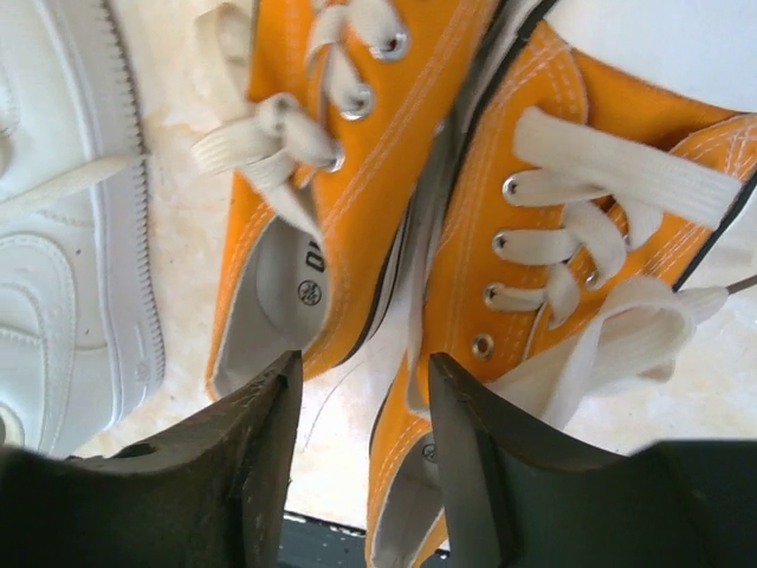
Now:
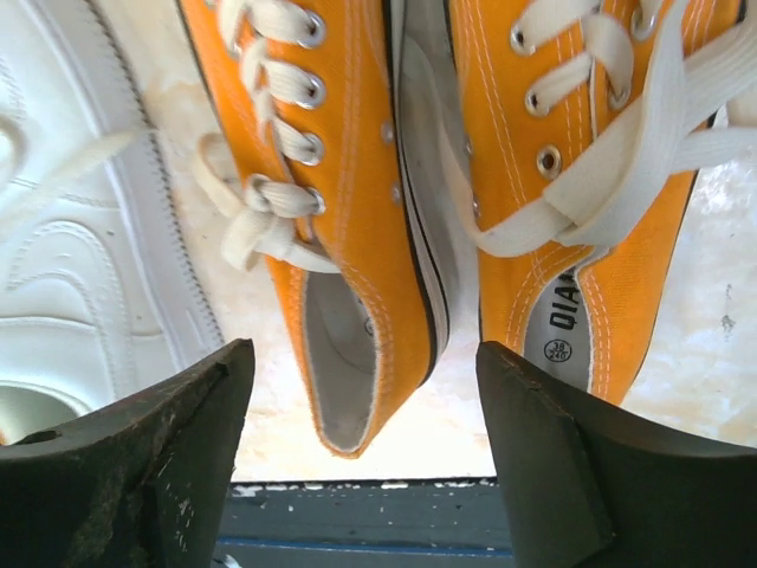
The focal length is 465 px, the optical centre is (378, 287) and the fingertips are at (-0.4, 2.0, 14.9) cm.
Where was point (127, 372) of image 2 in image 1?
[62, 383]
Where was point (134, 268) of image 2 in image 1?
[94, 285]
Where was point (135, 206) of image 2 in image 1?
[109, 226]
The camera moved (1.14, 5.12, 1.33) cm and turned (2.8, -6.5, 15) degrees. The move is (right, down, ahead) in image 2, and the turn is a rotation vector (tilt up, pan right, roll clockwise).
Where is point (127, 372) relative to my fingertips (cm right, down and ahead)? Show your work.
Match in image 1: (62, 383)
Lens distortion: small
With the camera's turn undone = (62, 383) rotated by (-2.8, 6.5, -15) degrees = (165, 468)
Parallax in y = 468 - 372 = 96 px
Pixels from centre = 468 - 287 = 181 px
Depth = (focal length × move down - pixels from centre × move ahead) / parallax = (465 × 5.12 - 181 × 1.33) / 96 = (2380.8 - 240.73) / 96 = 2140.07 / 96 = 22.3 cm
Right of the camera ≈ -12.2 cm
Down from the camera ≈ 4.1 cm
From the fingertips = (right, down, depth) - fingertips = (-12.2, 4.1, 22.3) - (-0.4, 2.0, 14.9) = (-11.8, 2.1, 7.4) cm
Between the fingers? no
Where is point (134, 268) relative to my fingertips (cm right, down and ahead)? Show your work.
Match in image 1: (94, 285)
Lens distortion: small
With the camera's turn undone = (94, 285) rotated by (-2.8, 6.5, -15) degrees = (172, 370)
Parallax in y = 370 - 268 = 102 px
Pixels from centre = 370 - 287 = 83 px
Depth = (focal length × move down - pixels from centre × move ahead) / parallax = (465 × 5.12 - 83 × 1.33) / 102 = (2380.8 - 110.39) / 102 = 2270.41 / 102 = 22.3 cm
Right of the camera = (x - centre x) × depth / focal length = (134 - 378) × 22.3 / 465 = -11.7 cm
Down from the camera = (y - centre y) × depth / focal length = (268 - 287) × 22.3 / 465 = -0.9 cm
From the fingertips = (right, down, depth) - fingertips = (-11.7, -0.9, 22.3) - (-0.4, 2.0, 14.9) = (-11.3, -2.9, 7.4) cm
Between the fingers? no
